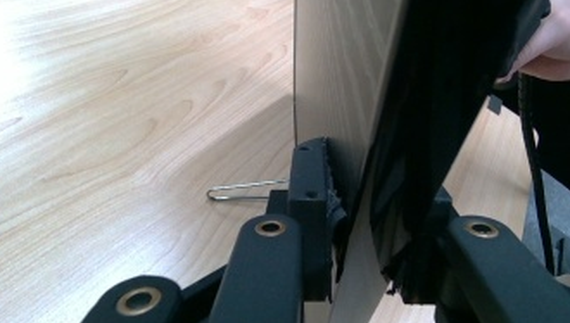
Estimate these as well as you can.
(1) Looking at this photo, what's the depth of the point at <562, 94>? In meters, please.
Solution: 1.112 m from the camera.
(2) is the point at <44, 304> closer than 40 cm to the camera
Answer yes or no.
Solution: yes
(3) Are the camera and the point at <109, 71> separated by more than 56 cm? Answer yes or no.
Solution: no
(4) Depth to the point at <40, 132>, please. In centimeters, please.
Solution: Looks like 29.7 cm.
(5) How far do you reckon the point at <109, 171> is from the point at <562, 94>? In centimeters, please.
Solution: About 131.6 cm.
